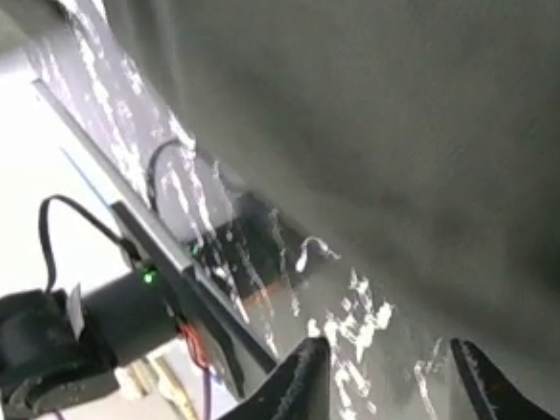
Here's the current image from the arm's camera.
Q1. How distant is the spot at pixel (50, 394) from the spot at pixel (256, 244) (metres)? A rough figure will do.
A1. About 0.26 metres

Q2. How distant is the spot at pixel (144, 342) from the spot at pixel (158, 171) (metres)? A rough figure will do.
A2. About 0.16 metres

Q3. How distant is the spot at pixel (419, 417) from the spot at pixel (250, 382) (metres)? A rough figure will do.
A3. About 0.26 metres

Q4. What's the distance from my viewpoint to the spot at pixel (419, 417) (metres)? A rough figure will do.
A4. About 0.28 metres

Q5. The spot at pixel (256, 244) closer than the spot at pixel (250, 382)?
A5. Yes

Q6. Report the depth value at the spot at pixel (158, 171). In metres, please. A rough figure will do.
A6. About 0.47 metres

